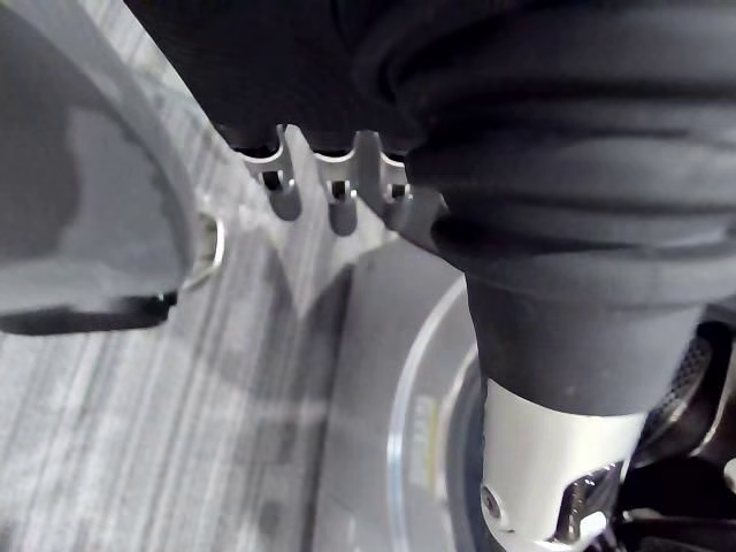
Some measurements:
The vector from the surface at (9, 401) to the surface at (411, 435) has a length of 45.5 cm.
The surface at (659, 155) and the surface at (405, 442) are 43.0 cm apart.
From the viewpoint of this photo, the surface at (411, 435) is 41.7 cm away.
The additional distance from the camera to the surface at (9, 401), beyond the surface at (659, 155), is 34.0 cm.
